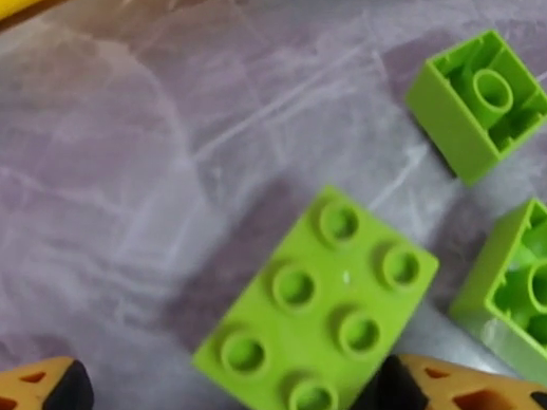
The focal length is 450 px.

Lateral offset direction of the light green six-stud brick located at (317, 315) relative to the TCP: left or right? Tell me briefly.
I'd say right.
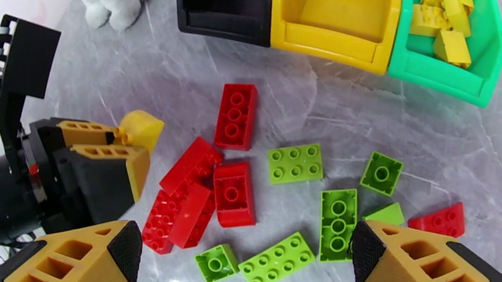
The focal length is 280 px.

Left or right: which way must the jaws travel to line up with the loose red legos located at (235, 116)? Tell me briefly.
Left!
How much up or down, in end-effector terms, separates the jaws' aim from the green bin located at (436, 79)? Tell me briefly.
Roughly 0.4 cm up.
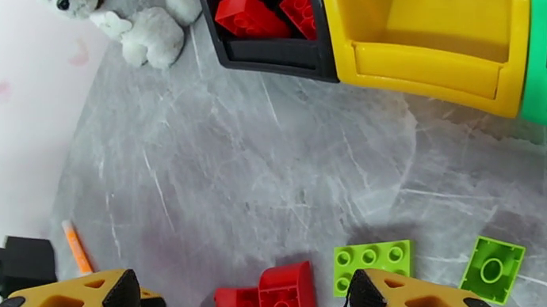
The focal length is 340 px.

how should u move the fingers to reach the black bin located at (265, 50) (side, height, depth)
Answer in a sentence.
1.6 cm right, 1.8 cm up and 19.0 cm forward to get there.
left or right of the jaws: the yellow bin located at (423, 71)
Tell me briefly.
The yellow bin located at (423, 71)? right.
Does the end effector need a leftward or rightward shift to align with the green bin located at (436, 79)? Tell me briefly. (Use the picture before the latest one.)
Looks like right.
